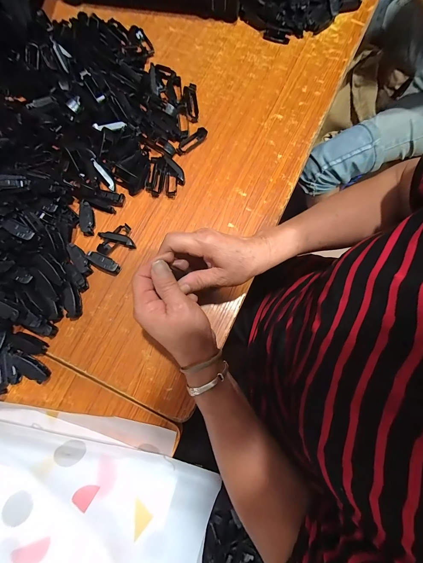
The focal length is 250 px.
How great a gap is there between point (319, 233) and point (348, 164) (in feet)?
1.379

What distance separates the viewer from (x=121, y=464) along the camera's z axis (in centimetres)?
28.5

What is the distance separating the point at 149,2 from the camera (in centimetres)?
46.1

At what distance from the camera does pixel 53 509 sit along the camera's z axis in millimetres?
285

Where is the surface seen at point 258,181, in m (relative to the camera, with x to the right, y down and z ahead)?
(0.074, -0.159, 0.392)

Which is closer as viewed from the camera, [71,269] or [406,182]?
[406,182]

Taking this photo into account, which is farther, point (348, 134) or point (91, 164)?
point (348, 134)

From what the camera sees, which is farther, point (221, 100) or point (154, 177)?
point (221, 100)

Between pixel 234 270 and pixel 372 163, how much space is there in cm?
55.1

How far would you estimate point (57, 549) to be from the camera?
27.3 cm

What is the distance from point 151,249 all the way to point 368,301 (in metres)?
0.280

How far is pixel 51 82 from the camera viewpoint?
375mm

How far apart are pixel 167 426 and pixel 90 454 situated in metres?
0.089

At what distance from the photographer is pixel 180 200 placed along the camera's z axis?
38.5 cm

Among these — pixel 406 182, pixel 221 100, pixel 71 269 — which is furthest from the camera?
pixel 221 100

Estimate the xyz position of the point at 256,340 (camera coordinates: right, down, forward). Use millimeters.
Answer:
(81, 107, 447)

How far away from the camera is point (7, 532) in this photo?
0.274 m

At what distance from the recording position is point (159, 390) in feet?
1.068

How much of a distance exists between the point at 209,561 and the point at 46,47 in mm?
1089

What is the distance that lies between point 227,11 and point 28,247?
52.6 centimetres

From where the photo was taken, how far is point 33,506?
288mm

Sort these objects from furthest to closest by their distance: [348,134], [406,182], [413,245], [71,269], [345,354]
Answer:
[348,134]
[71,269]
[406,182]
[345,354]
[413,245]

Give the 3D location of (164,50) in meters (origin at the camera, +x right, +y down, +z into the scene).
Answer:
(-0.084, -0.416, 0.446)
